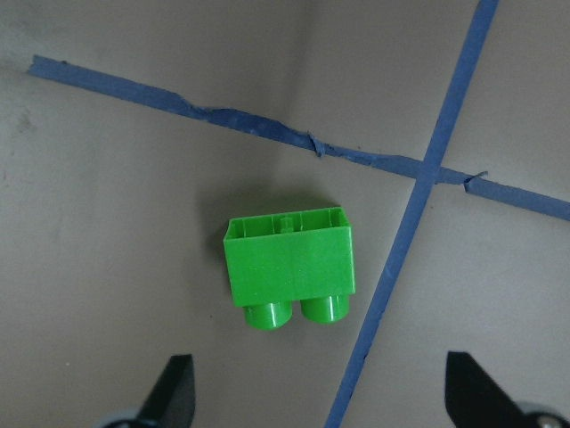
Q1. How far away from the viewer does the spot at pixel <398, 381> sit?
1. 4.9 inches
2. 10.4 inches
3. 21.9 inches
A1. 2. 10.4 inches

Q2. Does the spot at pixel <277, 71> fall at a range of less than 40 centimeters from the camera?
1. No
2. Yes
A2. 2. Yes

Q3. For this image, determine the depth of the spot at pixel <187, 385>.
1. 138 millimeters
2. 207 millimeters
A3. 1. 138 millimeters

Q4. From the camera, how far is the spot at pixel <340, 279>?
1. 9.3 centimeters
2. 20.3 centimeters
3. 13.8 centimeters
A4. 2. 20.3 centimeters

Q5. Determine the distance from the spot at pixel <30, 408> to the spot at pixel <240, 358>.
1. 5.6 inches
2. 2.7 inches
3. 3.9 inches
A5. 1. 5.6 inches

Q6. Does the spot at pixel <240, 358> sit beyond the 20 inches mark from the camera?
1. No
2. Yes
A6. 1. No

